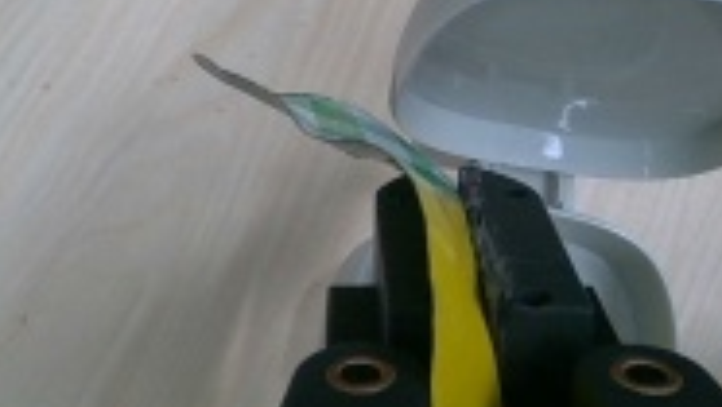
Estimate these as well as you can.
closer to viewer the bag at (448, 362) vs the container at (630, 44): the bag
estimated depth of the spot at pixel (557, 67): 15.8 cm
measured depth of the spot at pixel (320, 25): 29.6 cm
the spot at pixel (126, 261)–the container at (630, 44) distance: 17.9 cm
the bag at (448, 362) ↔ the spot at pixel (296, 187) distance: 20.3 cm
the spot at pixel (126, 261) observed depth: 26.9 cm
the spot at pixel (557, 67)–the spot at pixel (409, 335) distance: 8.9 cm
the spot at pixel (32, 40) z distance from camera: 27.8 cm
